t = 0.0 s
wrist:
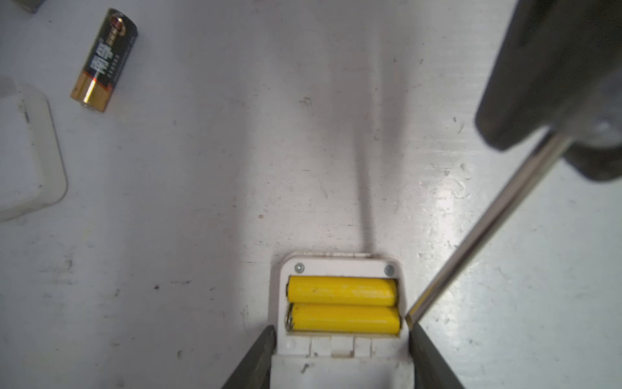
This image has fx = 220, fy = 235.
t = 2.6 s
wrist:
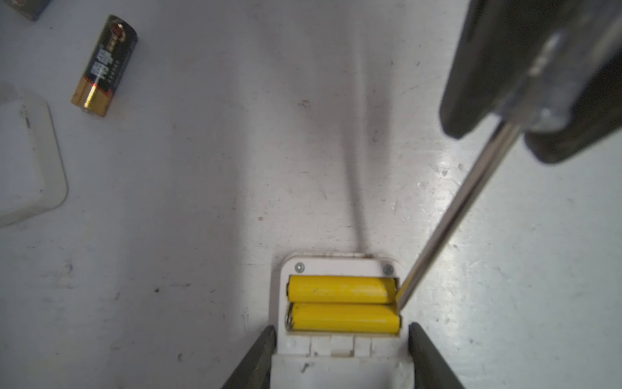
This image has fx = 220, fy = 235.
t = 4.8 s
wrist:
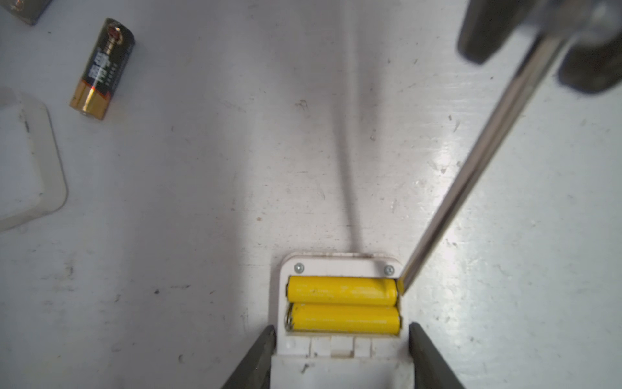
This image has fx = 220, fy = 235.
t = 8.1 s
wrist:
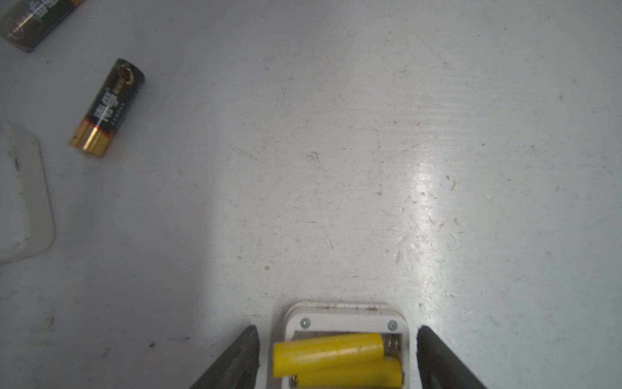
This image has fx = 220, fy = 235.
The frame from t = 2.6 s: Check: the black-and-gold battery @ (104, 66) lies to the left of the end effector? Yes.
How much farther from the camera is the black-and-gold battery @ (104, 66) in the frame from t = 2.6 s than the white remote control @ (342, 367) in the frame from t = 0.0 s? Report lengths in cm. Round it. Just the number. 2
